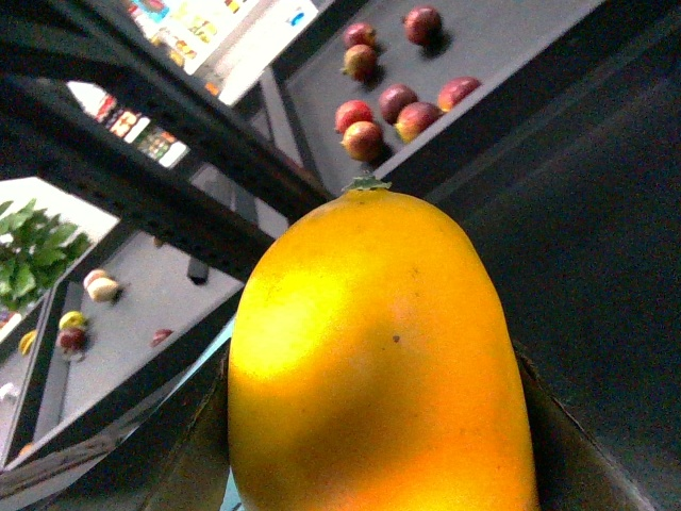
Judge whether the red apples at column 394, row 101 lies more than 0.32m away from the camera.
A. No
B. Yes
B. Yes
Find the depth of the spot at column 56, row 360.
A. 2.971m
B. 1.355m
B. 1.355m
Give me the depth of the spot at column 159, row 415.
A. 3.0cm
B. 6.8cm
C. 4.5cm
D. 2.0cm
B. 6.8cm
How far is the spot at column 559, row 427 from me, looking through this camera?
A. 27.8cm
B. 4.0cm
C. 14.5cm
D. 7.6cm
D. 7.6cm
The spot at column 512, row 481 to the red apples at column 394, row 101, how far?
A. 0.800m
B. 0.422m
A. 0.800m
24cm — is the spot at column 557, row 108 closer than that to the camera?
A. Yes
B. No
B. No
